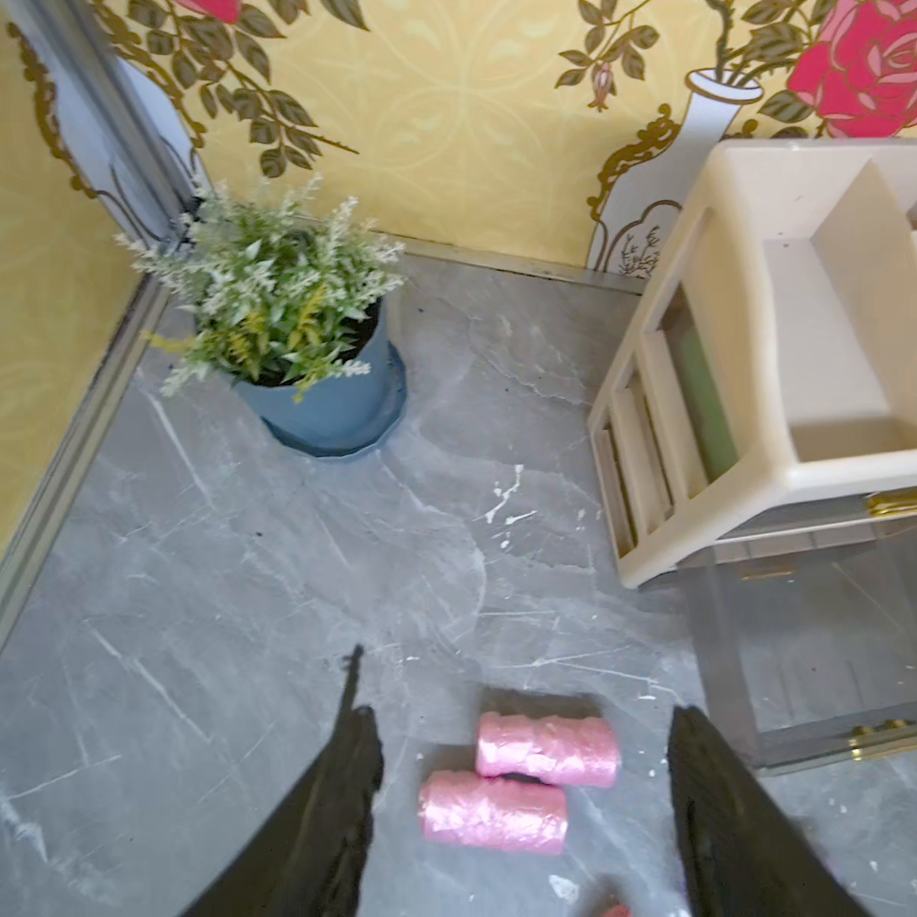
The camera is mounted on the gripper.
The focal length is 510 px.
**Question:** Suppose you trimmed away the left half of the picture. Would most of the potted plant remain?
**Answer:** No.

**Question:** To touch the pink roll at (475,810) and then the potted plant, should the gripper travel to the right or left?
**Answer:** Left.

